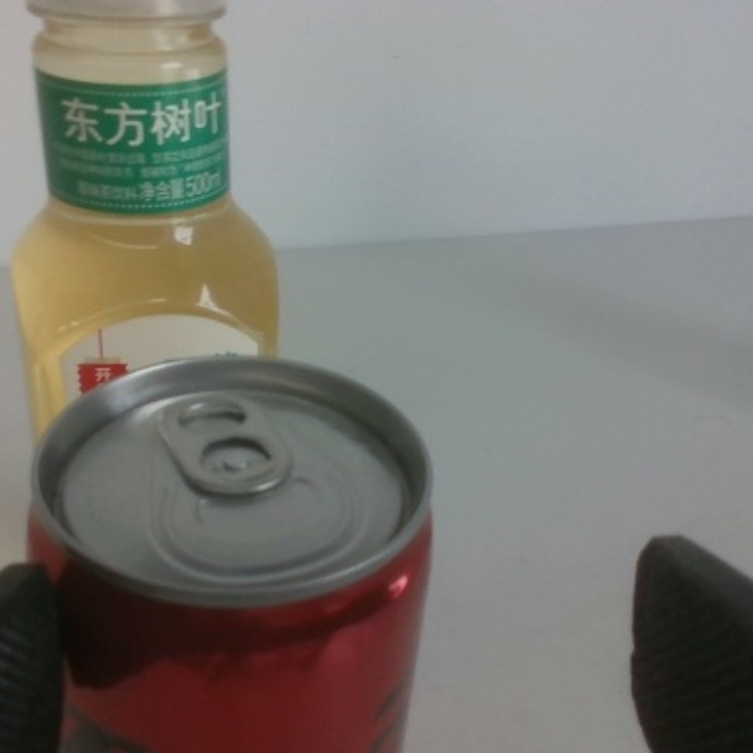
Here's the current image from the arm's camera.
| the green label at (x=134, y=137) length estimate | 37 millimetres. |
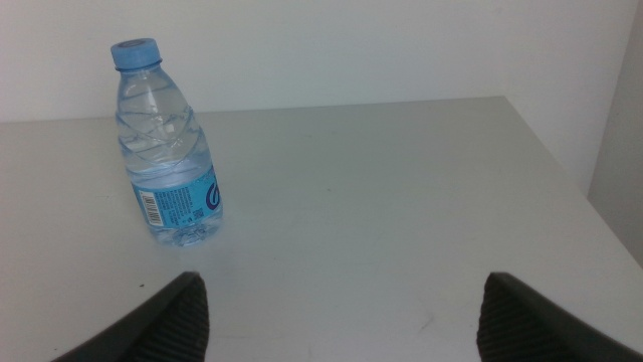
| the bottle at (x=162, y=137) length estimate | 166 millimetres. |
